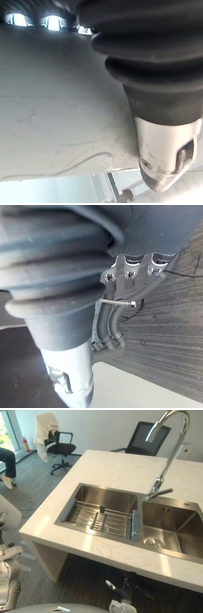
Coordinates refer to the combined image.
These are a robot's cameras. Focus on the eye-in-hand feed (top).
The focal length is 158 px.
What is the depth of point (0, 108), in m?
0.072
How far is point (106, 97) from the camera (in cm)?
7.7
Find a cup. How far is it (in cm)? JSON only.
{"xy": [45, 109], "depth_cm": 7.4}
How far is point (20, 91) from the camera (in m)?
0.075
